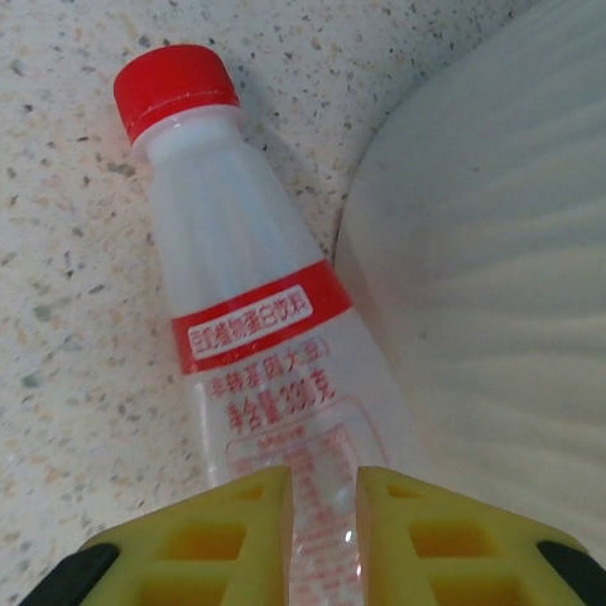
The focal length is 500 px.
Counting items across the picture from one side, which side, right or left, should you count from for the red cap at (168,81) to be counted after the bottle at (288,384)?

Right

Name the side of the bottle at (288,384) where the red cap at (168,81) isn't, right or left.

Right

